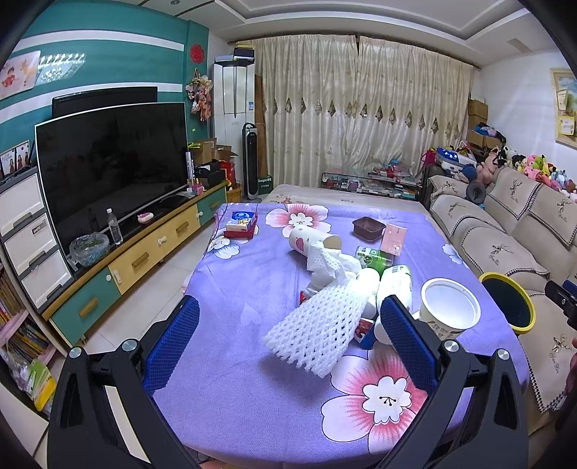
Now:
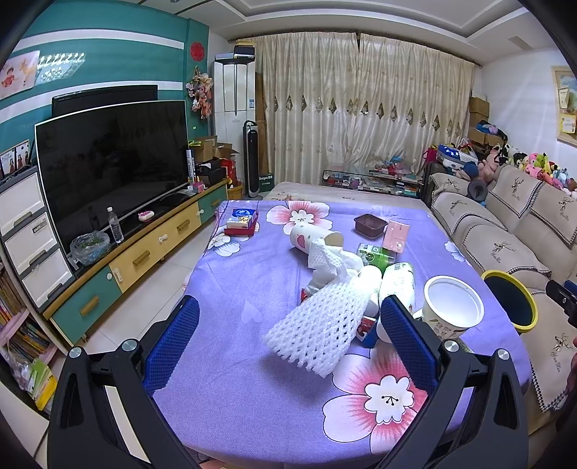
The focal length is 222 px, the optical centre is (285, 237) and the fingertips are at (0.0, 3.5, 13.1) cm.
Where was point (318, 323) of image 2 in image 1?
[317, 325]
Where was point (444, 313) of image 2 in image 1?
[441, 315]
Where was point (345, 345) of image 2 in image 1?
[343, 346]
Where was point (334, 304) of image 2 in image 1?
[332, 306]
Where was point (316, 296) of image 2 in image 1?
[314, 298]
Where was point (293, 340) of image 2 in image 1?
[292, 341]
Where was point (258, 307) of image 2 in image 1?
[257, 309]
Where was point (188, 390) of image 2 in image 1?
[188, 391]
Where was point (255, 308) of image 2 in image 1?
[255, 310]
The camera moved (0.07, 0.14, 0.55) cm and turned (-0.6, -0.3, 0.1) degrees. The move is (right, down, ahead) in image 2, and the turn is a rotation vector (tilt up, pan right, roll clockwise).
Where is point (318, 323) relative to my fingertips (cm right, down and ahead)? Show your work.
Match in image 1: (317, 325)
Lens distortion: small
With the camera's turn undone = (317, 325) rotated by (0.6, 0.3, -0.1) degrees = (318, 322)
Disparity in y = 322 − 323 = -1 px, too small to triangulate
Depth by eye ≈ 25.1 cm
Right of the camera ≈ 4.0 cm
Down from the camera ≈ 10.3 cm
Offset = (right, down, depth) − fingertips = (4.0, 10.3, 25.1) − (0.0, 3.5, 13.1) = (4.0, 6.8, 12.0) cm
Between the fingers? no
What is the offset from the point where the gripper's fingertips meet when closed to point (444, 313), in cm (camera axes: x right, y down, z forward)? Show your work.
Match in image 1: (441, 315)
Lens distortion: too large to triangulate
Depth by eye ≈ 23.6 cm
Right of the camera ≈ 22.1 cm
Down from the camera ≈ 10.6 cm
Offset = (right, down, depth) − fingertips = (22.1, 10.6, 23.6) − (0.0, 3.5, 13.1) = (22.1, 7.1, 10.5) cm
Between the fingers? no
